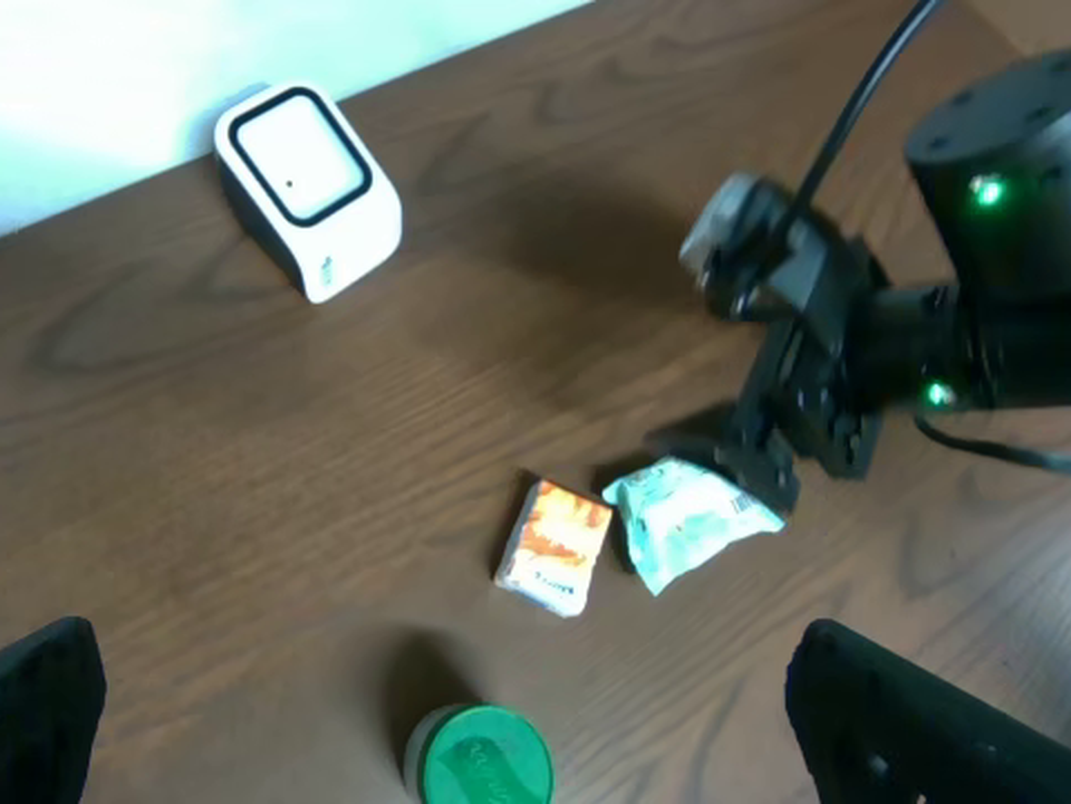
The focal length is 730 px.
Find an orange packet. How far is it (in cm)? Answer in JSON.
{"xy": [554, 543], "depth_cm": 45.9}
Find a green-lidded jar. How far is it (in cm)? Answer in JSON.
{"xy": [483, 758], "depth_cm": 35.7}
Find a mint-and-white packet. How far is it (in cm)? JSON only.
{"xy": [688, 514], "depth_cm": 48.8}
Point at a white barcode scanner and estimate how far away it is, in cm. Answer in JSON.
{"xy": [306, 184], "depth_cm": 48.0}
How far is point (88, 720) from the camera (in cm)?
9.9
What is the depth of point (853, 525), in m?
0.53
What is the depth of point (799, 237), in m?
0.31
